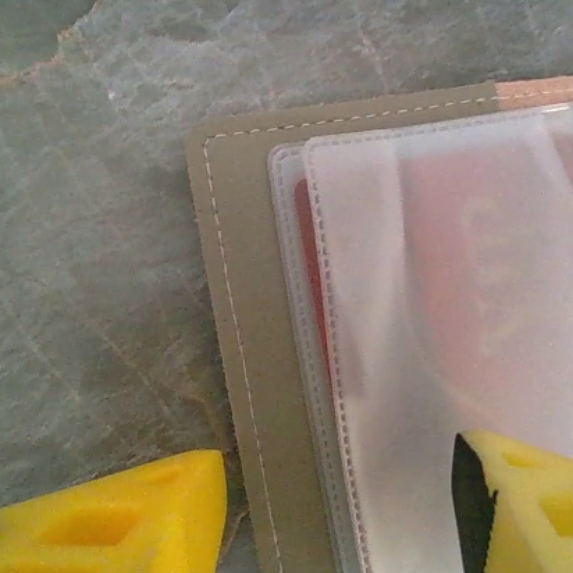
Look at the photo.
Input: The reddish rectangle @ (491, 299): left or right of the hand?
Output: Right, that's it.
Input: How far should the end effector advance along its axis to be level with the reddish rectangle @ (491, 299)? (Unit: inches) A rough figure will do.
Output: 1 in or so.
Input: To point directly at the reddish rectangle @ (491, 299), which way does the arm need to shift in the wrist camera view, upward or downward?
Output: Go up to aim at the reddish rectangle @ (491, 299).
